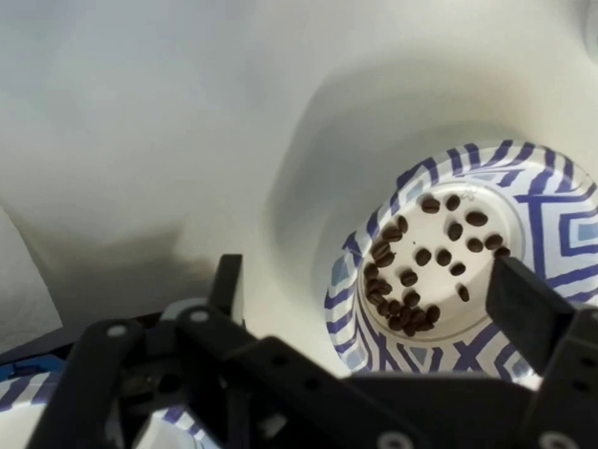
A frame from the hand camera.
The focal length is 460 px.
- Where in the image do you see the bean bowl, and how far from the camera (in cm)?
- (580, 231), 23.9 cm
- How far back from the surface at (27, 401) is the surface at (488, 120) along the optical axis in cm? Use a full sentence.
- The distance from the camera to the surface at (488, 120) exceeds that to the surface at (27, 401) by 8.3 cm.
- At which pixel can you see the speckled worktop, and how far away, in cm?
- I can't see the speckled worktop here.
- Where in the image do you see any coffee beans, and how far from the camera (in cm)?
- (410, 314), 26.9 cm
